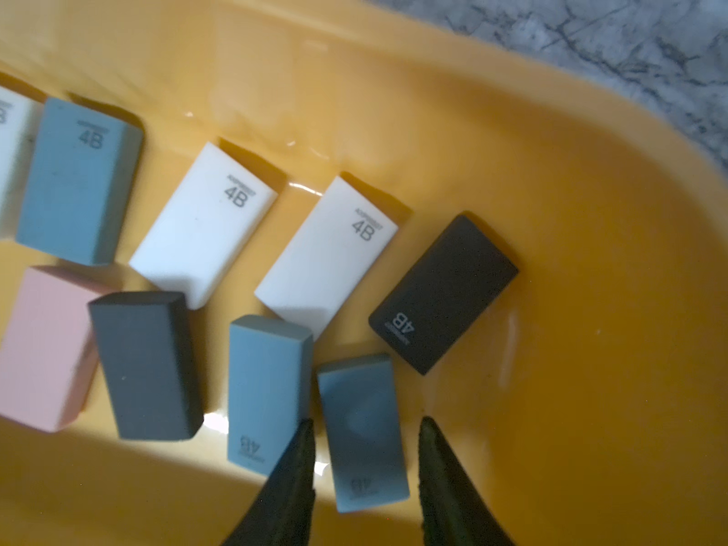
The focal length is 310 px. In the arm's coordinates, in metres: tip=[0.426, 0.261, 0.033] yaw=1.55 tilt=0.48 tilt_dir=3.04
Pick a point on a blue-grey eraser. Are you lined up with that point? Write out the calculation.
Blue-grey eraser: at (363, 424)
Going straight down, the gripper lands at: (370, 436)
Gap right in the picture ≈ -0.002 m
Gap up in the picture ≈ 0.004 m
Picture right, in the arm's axes = (cos(yaw), sin(yaw)) = (cos(1.55), sin(1.55)) = (0.021, 1.000)
Picture up, in the arm's axes = (-sin(yaw), cos(yaw)) = (-1.000, 0.021)
Move = gap right × picture right + gap up × picture up = -0.002 × (0.021, 1.000) + 0.004 × (-1.000, 0.021) = (-0.004, -0.002) m
Goal = tip + move = (0.426, 0.261) + (-0.004, -0.002) = (0.422, 0.259) m
Distance to move = √((-0.004)² + (-0.002)²) = 0.004 m
Lined up (within 0.02 m)? 0.004 < 0.02, so yes
